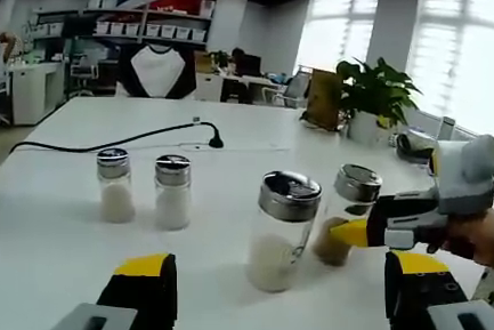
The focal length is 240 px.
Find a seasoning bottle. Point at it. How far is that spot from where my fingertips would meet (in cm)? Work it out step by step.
Where the fingertips would meet: pixel (277, 242), depth ≈ 12.4 cm
Seasoning bottle: pixel (289, 201), depth ≈ 18.5 cm
Forward = object depth - fingertip depth = 18.5 - 12.4 = 6.1 cm
Right of the fingertips ≈ 0.8 cm
Down from the fingertips ≈ -1.0 cm
Distance = √(forward² + right² + down²) = √(6.1² + 0.8² + (-1.0)²) = 6.2 cm
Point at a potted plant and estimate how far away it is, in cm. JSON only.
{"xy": [374, 93], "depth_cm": 88.0}
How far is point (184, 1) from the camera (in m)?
4.057
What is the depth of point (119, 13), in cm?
337.9
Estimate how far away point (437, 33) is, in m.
1.956
